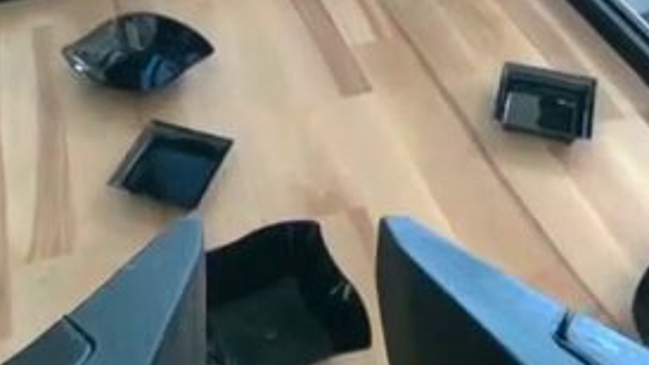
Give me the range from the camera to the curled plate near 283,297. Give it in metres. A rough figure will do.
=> The curled plate near 283,297 sits about 0.44 m away.
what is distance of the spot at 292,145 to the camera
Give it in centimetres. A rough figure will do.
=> It's 52 cm away.
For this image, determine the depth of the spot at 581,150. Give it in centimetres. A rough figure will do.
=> 52 cm, roughly.
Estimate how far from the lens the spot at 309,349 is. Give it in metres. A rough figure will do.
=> 0.42 m or so.
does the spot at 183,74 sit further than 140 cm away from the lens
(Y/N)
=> N.
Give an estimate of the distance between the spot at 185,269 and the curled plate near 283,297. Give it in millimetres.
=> Around 357 mm.
